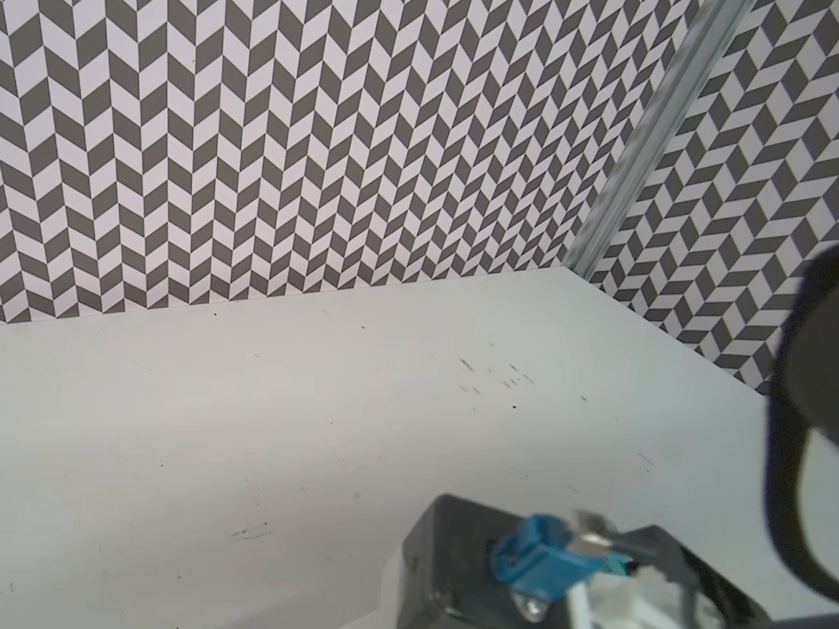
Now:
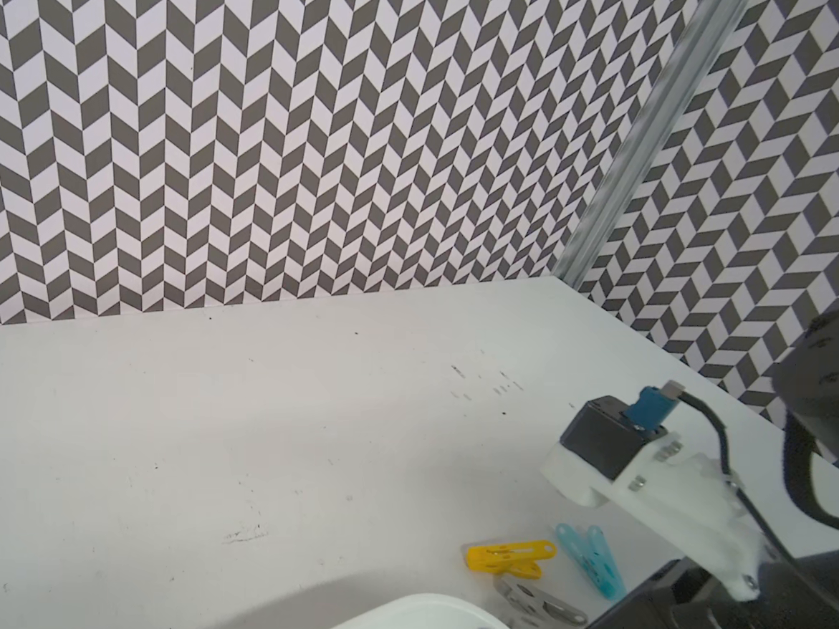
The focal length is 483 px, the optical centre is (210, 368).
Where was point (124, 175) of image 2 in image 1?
[126, 170]
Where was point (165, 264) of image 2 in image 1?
[169, 260]
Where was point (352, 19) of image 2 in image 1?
[357, 7]
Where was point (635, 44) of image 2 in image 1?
[648, 27]
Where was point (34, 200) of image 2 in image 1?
[36, 197]
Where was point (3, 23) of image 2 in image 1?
[2, 18]
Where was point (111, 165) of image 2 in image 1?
[113, 161]
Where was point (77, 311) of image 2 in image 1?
[81, 309]
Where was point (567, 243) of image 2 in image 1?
[578, 233]
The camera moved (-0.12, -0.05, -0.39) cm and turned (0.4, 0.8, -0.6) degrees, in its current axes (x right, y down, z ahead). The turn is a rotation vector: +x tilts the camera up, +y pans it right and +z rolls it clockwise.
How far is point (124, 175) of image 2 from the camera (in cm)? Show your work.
Match in image 1: (126, 170)
Lens distortion: small, but non-square pixels can throw off triangulation
Depth ~ 47.3 cm
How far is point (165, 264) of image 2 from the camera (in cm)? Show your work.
Match in image 1: (169, 260)
Lens distortion: small
Without the rotation = (169, 260) rotated by (-0.4, -0.8, 0.6) degrees = (163, 263)
Disparity in x = 163 - 165 = -2 px, too small to triangulate
Depth ~ 54.4 cm
